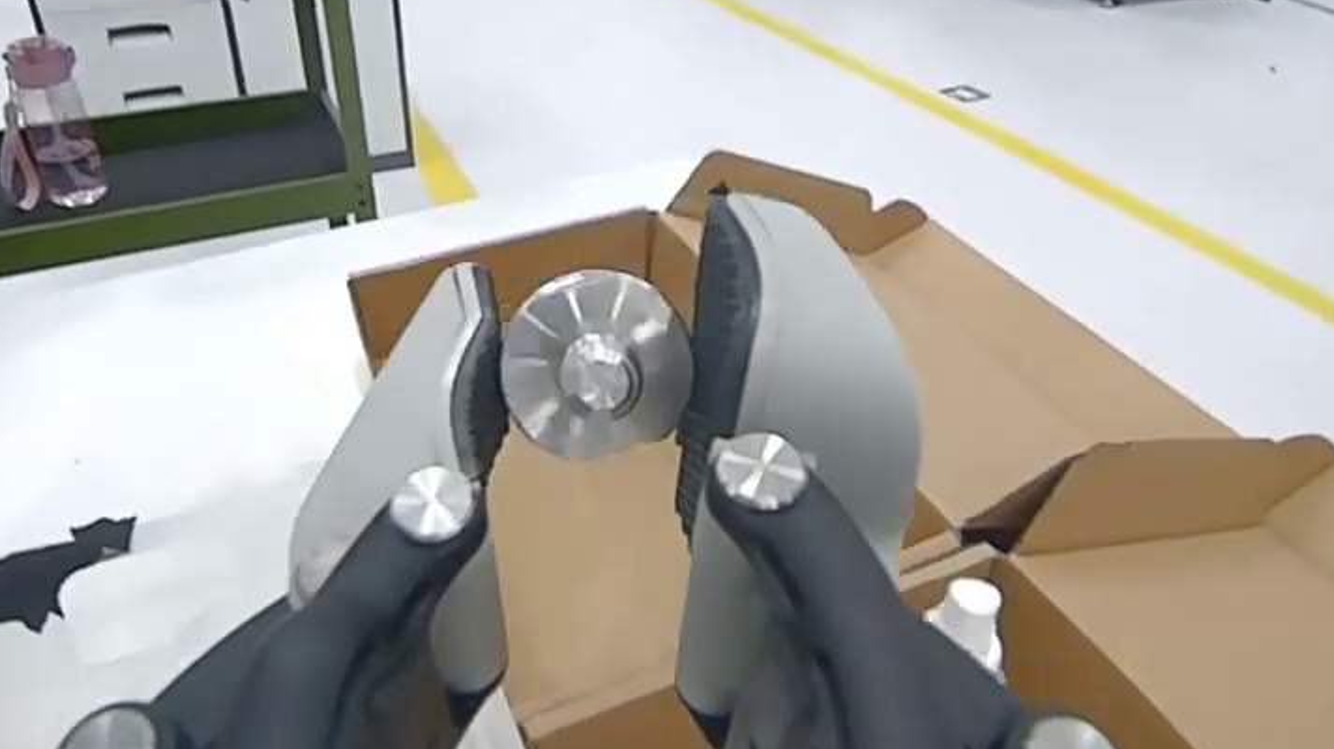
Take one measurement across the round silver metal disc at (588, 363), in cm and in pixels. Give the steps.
True size ≈ 2.4 cm
Opposite edges: (503, 386), (688, 337)
Size in pixels = sqrt((688 - 503)^2 + (386 - 337)^2) = 191 px
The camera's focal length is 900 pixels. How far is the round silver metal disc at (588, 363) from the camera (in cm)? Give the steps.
Depth = focal length * true size / size in pixels = 900 * 2.4 / 191 = 11.3 cm
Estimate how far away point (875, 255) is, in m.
0.72
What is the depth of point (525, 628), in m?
0.43
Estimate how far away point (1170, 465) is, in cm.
40.7
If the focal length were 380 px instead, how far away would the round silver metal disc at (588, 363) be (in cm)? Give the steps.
Depth = focal length * true size / size in pixels = 380 * 2.4 / 191 = 4.8 cm
